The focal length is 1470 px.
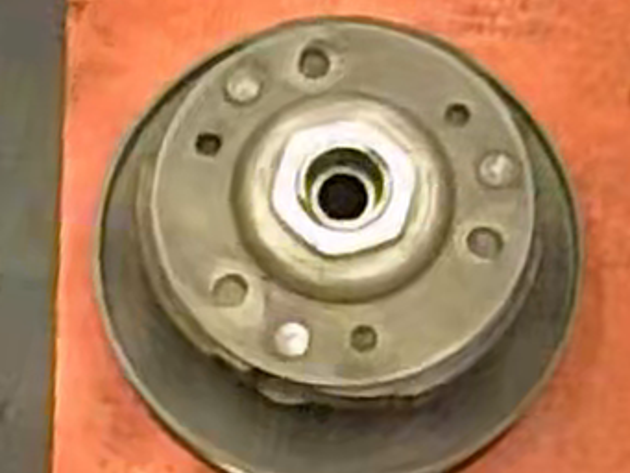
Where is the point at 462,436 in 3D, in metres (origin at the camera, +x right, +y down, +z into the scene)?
(0.045, 0.062, 0.449)

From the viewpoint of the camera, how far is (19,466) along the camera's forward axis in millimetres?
487

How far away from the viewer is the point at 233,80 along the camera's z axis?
0.44 meters

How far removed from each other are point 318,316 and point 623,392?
0.431 feet

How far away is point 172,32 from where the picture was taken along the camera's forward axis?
0.53m

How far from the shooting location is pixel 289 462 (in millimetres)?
452

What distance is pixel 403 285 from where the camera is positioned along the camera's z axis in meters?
0.42

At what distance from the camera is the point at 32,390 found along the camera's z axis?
1.621ft

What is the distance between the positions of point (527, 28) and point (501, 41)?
0.44 inches

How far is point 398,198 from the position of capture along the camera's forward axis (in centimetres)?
41.8

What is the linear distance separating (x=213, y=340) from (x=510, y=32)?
0.602ft

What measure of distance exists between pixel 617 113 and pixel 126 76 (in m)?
0.18

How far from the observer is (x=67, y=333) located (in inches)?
19.57

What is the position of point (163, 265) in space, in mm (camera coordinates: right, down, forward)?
(-43, 8, 421)

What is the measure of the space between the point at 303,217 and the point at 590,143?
0.491ft

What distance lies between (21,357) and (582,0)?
23.8 centimetres

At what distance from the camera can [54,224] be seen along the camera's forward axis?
20.02 inches

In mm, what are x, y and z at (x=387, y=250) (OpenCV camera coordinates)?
(20, 4, 416)
